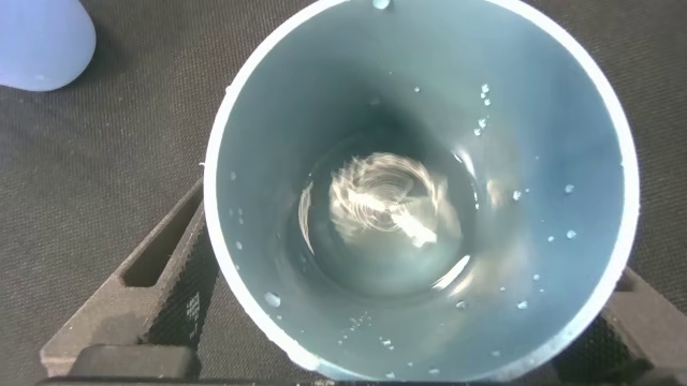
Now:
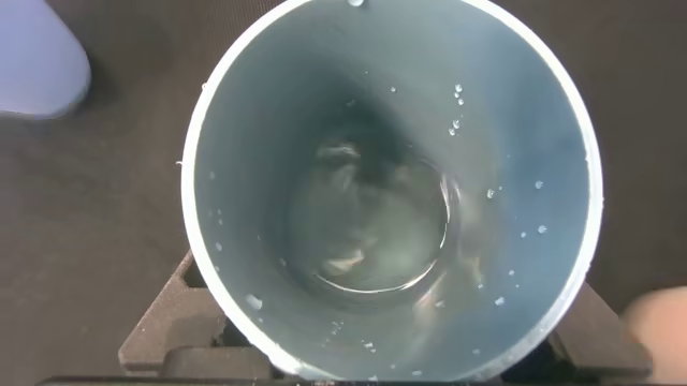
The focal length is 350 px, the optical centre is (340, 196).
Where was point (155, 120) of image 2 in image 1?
[164, 99]
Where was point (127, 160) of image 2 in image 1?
[130, 144]
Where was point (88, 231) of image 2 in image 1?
[83, 224]
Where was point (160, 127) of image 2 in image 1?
[170, 106]
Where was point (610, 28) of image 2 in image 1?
out of view
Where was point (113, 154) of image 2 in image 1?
[115, 137]
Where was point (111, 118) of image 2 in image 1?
[115, 95]
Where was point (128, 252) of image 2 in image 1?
[126, 252]
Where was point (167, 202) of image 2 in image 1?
[174, 194]
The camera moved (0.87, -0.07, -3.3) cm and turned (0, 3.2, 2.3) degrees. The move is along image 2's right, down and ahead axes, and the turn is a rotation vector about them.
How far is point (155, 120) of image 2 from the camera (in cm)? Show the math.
Match in image 1: (164, 99)
Lens distortion: small
Without the rotation = (164, 99) rotated by (0, -3.2, -2.3) degrees = (135, 104)
Shift in x = 135 - 155 = -20 px
Pixels from centre = 135 - 340 = -205 px
Depth = (focal length * move right - pixels from centre * move ahead) / shift = (350 * 0.87 - (-205) * (-3.3)) / (-20) = (304.5 - 676.5) / (-20) = -372 / (-20) = 18.6 cm
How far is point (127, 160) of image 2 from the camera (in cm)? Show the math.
Match in image 1: (130, 144)
Lens distortion: small
Without the rotation = (130, 144) rotated by (0, -3.2, -2.3) degrees = (100, 151)
Shift in x = 100 - 127 = -27 px
Pixels from centre = 100 - 340 = -240 px
Depth = (focal length * move right - pixels from centre * move ahead) / shift = (350 * 0.87 - (-240) * (-3.3)) / (-27) = (304.5 - 792) / (-27) = -487.5 / (-27) = 18.1 cm
